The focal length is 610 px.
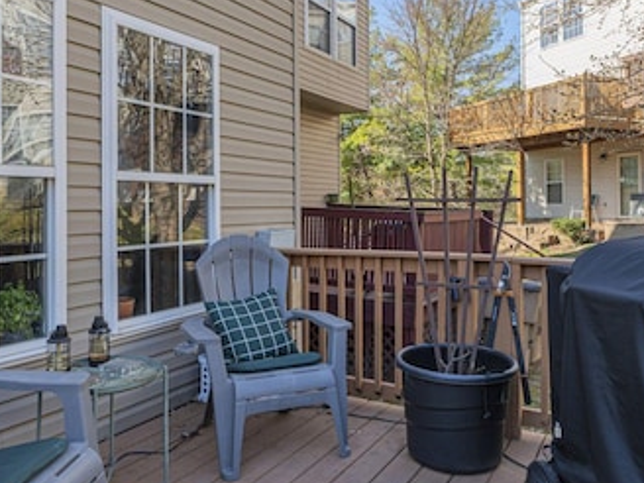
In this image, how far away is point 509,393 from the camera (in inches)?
126

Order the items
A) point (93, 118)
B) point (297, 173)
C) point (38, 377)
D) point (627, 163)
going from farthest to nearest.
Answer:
point (627, 163)
point (297, 173)
point (93, 118)
point (38, 377)

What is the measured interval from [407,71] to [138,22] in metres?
15.0

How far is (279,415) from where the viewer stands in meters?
3.63

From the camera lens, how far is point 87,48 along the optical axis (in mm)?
3152

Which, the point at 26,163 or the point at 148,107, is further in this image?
the point at 148,107

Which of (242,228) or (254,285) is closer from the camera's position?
(254,285)

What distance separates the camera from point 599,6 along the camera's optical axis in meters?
5.35

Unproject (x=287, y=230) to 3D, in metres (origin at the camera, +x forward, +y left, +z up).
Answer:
(5.09, 0.29, 0.09)

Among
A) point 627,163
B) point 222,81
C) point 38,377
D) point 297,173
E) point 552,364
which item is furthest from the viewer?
point 627,163

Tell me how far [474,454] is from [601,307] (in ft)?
3.40

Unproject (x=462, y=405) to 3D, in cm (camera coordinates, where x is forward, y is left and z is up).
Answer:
(271, -63, -73)

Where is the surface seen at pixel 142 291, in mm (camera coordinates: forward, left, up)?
(3554, 1048, -292)

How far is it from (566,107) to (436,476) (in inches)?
461

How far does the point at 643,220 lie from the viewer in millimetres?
12511

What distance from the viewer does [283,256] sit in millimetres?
3767

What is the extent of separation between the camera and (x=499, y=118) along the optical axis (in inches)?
555

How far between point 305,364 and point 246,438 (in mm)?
597

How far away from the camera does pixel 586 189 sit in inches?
526

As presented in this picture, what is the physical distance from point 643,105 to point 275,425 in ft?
15.8

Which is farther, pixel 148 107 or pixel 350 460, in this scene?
pixel 148 107

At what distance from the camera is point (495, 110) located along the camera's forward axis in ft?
46.6

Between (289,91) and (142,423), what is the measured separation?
9.57 feet
